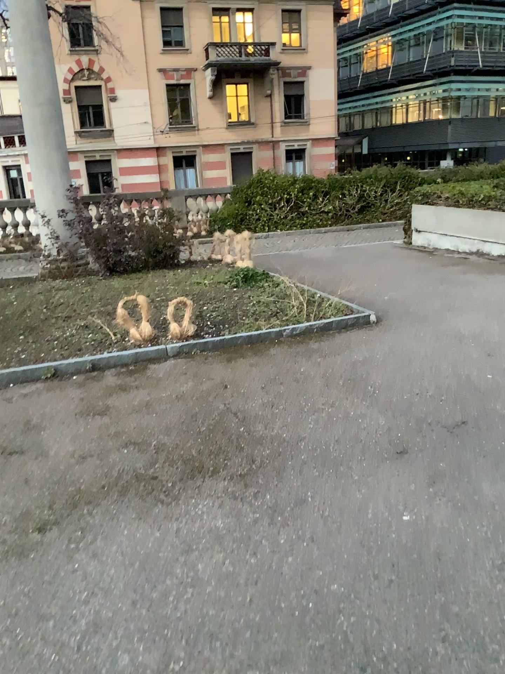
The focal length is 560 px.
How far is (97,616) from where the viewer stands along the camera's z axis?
1.90m

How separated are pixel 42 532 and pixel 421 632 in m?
1.53

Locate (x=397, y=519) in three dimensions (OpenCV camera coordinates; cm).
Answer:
(59, 77, 226)

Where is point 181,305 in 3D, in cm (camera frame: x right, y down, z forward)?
(-57, -20, 457)

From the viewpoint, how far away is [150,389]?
12.2 feet

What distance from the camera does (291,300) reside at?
4.72 metres

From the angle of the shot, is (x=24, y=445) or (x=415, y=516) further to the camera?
(x=24, y=445)

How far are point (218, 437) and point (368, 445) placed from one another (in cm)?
80

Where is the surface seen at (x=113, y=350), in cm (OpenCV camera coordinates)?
(-107, 16, 433)

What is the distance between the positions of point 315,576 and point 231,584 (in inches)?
11.8

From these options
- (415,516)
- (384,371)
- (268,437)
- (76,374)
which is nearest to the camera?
(415,516)

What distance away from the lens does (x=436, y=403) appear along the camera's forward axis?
3.21 m

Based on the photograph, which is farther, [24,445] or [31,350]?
[31,350]

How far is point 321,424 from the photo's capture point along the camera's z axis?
3.09 meters

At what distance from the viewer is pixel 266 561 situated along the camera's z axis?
209 cm

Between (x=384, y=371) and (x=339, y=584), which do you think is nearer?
(x=339, y=584)

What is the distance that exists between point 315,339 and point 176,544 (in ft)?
8.09

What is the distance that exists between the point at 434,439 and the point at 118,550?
161cm

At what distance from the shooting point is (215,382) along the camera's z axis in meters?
3.76

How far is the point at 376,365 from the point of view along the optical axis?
381cm

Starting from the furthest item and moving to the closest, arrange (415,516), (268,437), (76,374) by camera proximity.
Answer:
(76,374), (268,437), (415,516)

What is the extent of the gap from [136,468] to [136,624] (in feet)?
3.21

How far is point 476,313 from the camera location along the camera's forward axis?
15.5ft
